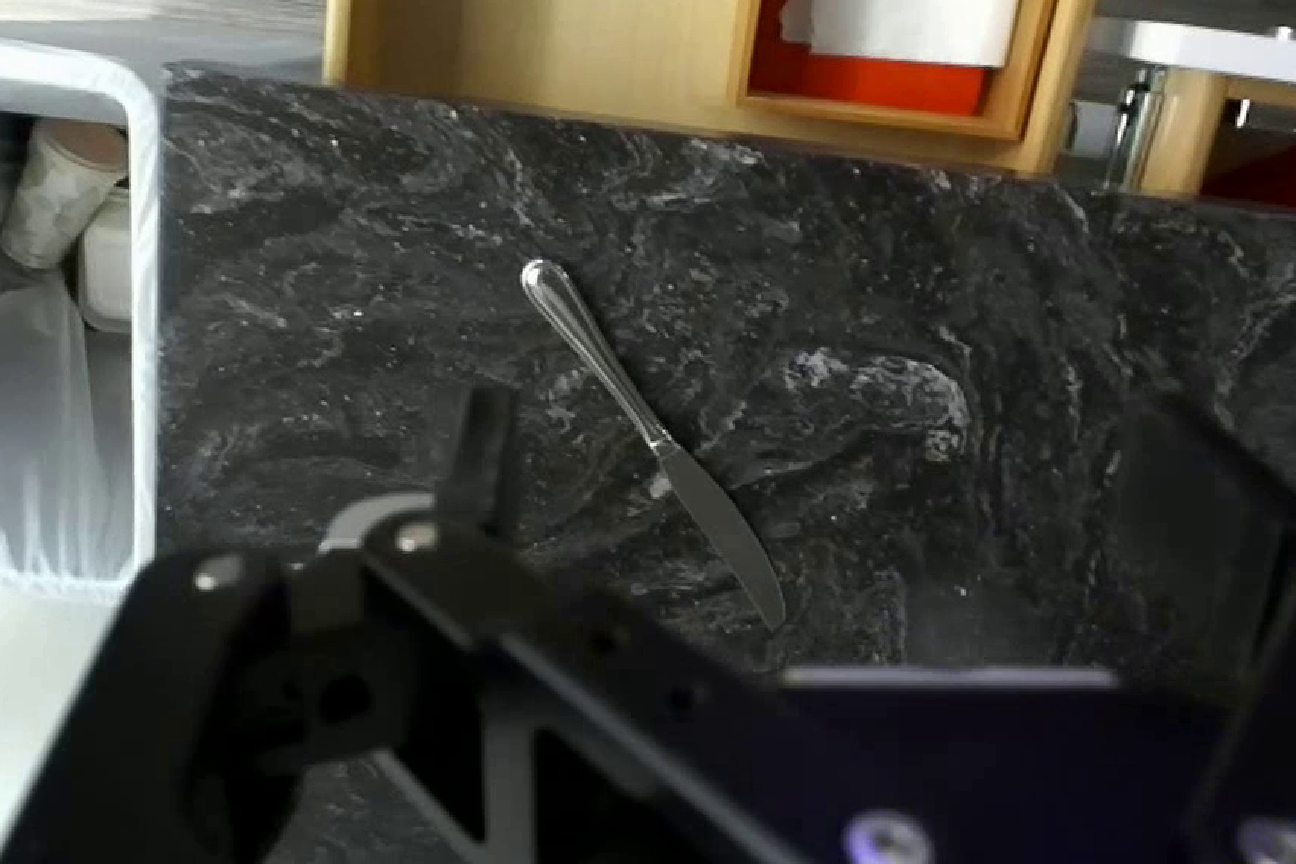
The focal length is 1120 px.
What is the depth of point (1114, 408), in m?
0.536
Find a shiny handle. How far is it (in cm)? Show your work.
Pixel: (549, 288)
Edge pixels: (531, 262), (658, 452)
Size in the image = √((658 - 531)² + (452 - 262)²) = 229 px
Physical size ≈ 11.1 cm
Distance from the camera = focal length · physical size / size in the image = 1120 · 11.1 / 229 = 54.3 cm
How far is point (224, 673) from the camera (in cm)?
9.4
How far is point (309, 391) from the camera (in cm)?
54.5
